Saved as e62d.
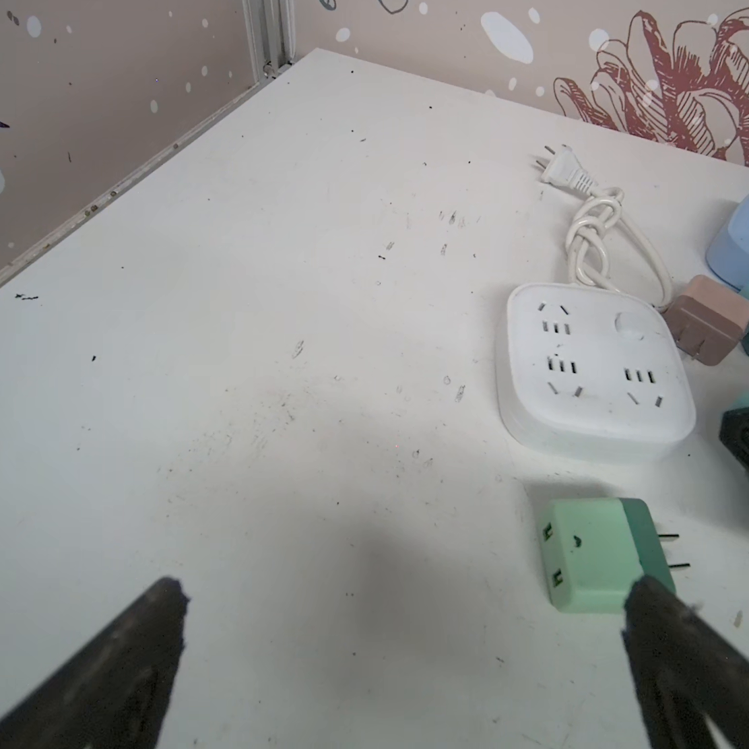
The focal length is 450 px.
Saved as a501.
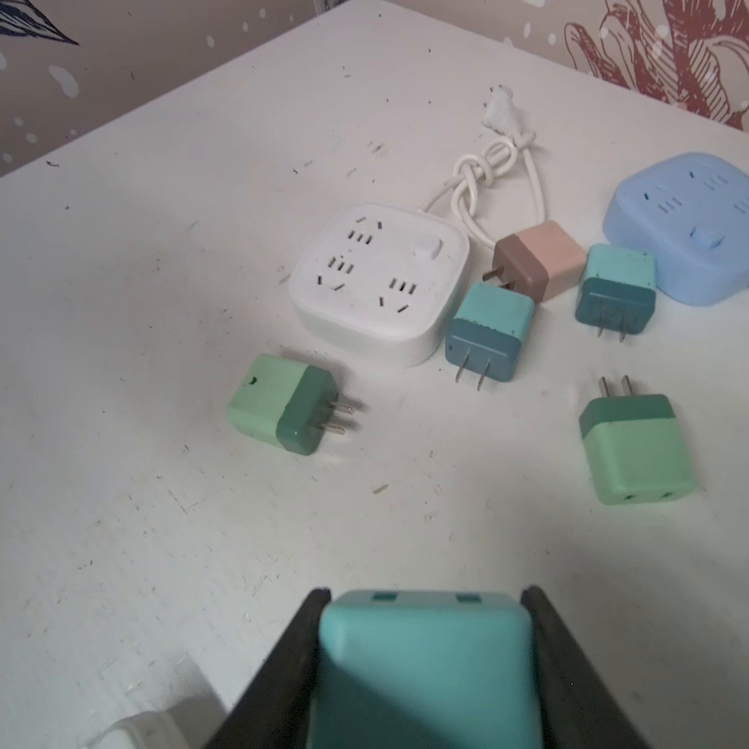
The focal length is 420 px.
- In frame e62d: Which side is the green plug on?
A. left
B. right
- B
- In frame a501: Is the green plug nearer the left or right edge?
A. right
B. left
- A
